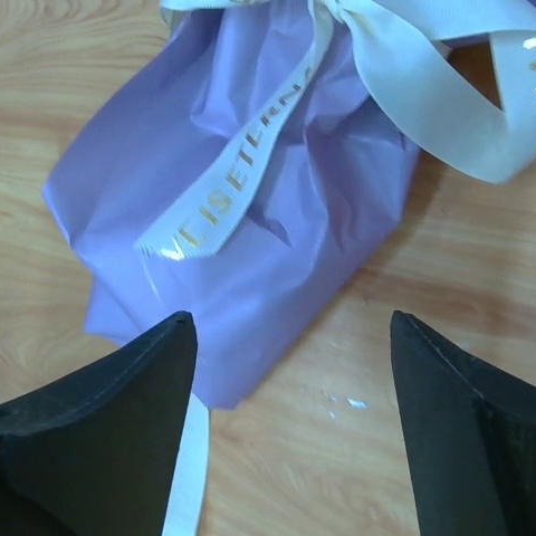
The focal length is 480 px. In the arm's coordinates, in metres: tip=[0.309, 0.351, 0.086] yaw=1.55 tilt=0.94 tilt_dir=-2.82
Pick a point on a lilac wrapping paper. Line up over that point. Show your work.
Lilac wrapping paper: pixel (255, 290)
Spot straight below the gripper: (348, 303)
Error right in the picture ~ -0.021 m
Error up in the picture ~ 0.009 m
Picture right, in the arm's axes = (cos(yaw), sin(yaw)) = (cos(1.55), sin(1.55)) = (0.021, 1.000)
Picture up, in the arm's axes = (-sin(yaw), cos(yaw)) = (-1.000, 0.021)
Move = error right * picture right + error up * picture up = -0.021 * (0.021, 1.000) + 0.009 * (-1.000, 0.021) = (-0.009, -0.021) m
Target = tip + move = (0.309, 0.351) + (-0.009, -0.021) = (0.300, 0.330) m
Distance to move = sqrt((-0.009)**2 + (-0.021)**2) = 0.023 m
Lined up before the move (within 0.02 m)? 0.023 >= 0.02, so no
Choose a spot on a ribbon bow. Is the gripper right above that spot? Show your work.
Ribbon bow: pixel (488, 140)
Spot straight below the gripper: (348, 303)
Error right in the picture ~ 0.060 m
Error up in the picture ~ 0.060 m
Picture right, in the arm's axes = (cos(yaw), sin(yaw)) = (cos(1.55), sin(1.55)) = (0.021, 1.000)
Picture up, in the arm's axes = (-sin(yaw), cos(yaw)) = (-1.000, 0.021)
Move = error right * picture right + error up * picture up = 0.060 * (0.021, 1.000) + 0.060 * (-1.000, 0.021) = (-0.059, 0.061) m
Target = tip + move = (0.309, 0.351) + (-0.059, 0.061) = (0.250, 0.412) m
Distance to move = sqrt((-0.059)**2 + 0.061**2) = 0.085 m
Lined up (within 0.02 m)? 0.085 >= 0.02, so no
